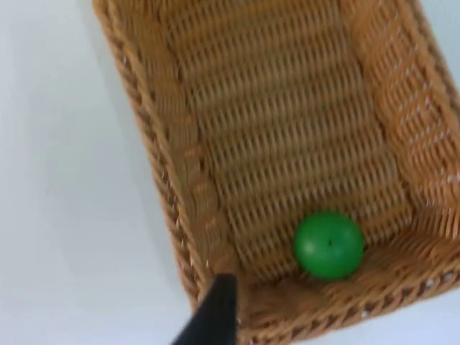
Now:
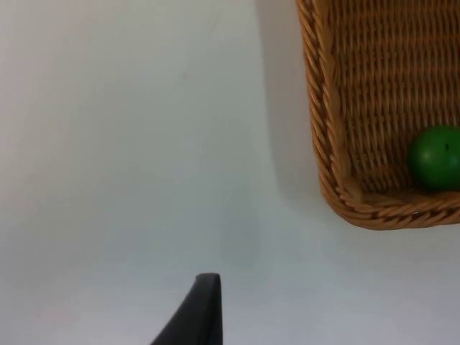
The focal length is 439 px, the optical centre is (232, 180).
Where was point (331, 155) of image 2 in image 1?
[198, 281]
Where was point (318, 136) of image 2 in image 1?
[180, 262]
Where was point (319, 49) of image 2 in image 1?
[165, 163]
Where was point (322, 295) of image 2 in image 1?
out of view
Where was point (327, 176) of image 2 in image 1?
[196, 306]
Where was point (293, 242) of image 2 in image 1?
out of view
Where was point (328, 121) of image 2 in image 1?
[188, 242]
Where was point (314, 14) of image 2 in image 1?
[153, 123]
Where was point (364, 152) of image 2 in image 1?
[250, 242]
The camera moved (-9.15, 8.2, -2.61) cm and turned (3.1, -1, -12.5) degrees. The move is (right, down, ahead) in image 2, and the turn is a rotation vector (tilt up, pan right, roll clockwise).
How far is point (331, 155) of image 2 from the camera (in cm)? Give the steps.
Match in image 1: (198, 281)
Lens distortion: small
With the camera's turn undone = (198, 281) rotated by (-3.1, 1, 12.5) degrees = (181, 297)
Parallax in x = 181 - 331 = -150 px
Pixels from centre = 181 - 232 = -51 px
Depth = (focal length · move right - pixels from centre · move ahead) / parallax = (439 · (-9.15) - (-51) · (-2.61)) / (-150) = (-4016.85 - 133.11) / (-150) = -4149.96 / (-150) = 27.7 cm
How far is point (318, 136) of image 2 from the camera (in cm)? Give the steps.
Match in image 1: (180, 262)
Lens distortion: small
With the camera's turn undone = (180, 262) rotated by (-3.1, 1, 12.5) degrees = (168, 274)
Parallax in x = 168 - 318 = -150 px
Pixels from centre = 168 - 232 = -64 px
Depth = (focal length · move right - pixels from centre · move ahead) / parallax = (439 · (-9.15) - (-64) · (-2.61)) / (-150) = (-4016.85 - 167.04) / (-150) = -4183.89 / (-150) = 27.9 cm
